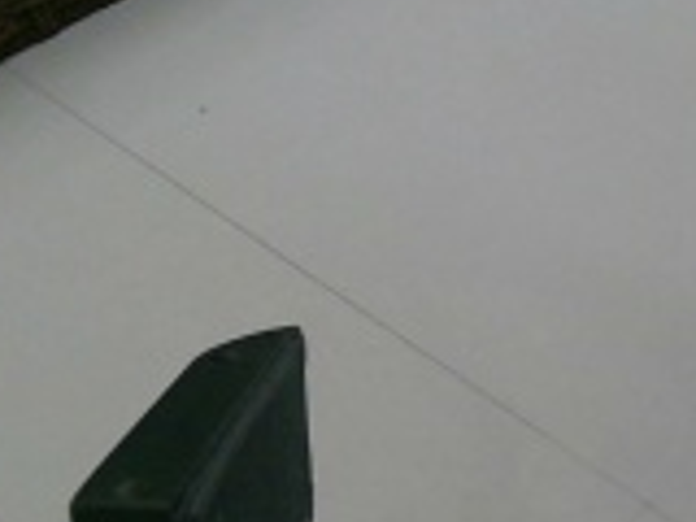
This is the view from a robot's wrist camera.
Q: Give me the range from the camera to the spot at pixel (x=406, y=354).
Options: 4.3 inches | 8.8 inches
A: 8.8 inches
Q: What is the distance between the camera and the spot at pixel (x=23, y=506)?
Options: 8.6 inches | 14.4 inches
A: 8.6 inches
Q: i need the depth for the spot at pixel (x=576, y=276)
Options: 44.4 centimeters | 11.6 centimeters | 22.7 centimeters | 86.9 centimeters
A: 22.7 centimeters
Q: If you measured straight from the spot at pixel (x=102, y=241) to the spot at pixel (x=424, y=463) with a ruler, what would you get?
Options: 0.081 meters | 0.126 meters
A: 0.126 meters
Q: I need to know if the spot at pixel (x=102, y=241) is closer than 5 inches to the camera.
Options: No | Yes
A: No
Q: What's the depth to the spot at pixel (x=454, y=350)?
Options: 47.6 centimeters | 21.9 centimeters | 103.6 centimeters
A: 21.9 centimeters
